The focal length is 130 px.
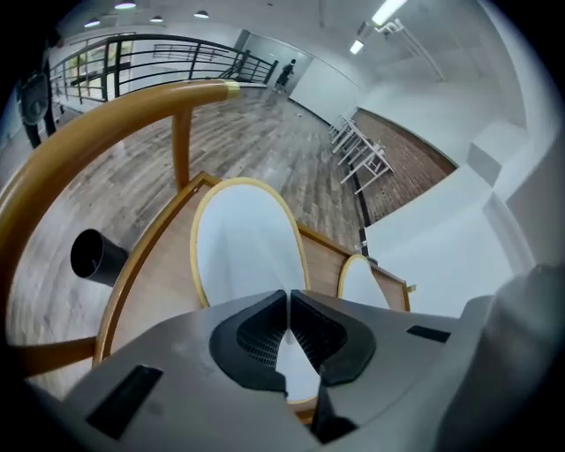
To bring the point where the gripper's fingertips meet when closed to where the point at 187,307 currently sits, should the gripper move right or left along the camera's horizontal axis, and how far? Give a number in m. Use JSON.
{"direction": "left", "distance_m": 0.105}

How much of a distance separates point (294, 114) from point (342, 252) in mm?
4288

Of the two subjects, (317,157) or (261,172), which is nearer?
(261,172)

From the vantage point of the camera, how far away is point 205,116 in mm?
1315

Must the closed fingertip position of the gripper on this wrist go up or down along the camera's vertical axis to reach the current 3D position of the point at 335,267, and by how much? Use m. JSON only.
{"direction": "down", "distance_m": 0.026}

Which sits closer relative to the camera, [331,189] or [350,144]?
[331,189]

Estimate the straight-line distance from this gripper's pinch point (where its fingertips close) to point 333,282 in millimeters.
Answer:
140

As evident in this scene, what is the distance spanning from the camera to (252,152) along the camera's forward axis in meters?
1.362

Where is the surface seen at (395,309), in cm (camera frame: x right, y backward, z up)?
(31.1, -27.4, -23.8)

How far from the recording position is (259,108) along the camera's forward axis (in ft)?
7.319

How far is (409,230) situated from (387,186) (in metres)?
0.967

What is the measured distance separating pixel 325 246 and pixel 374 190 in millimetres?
2218

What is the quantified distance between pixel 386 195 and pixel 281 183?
1.533m

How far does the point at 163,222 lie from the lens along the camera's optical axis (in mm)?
129

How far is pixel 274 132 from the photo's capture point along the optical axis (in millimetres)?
1869

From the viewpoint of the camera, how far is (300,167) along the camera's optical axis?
66.17 inches

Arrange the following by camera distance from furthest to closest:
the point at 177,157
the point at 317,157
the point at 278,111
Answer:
the point at 278,111
the point at 317,157
the point at 177,157

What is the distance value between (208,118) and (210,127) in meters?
0.263

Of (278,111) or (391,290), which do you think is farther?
(278,111)

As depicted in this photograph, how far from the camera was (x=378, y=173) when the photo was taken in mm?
1866

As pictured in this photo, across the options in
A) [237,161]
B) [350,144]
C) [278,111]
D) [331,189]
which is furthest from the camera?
[350,144]

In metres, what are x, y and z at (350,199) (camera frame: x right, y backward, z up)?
(1.018, -1.935, 0.391)

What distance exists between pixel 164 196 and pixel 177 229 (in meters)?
0.913

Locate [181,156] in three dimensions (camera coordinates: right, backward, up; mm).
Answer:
(-121, -123, 80)

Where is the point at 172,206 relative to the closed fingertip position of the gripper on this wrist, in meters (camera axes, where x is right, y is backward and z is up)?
(-0.154, -0.033, 0.078)

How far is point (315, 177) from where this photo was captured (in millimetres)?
1719

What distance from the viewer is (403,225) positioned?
43.26 inches
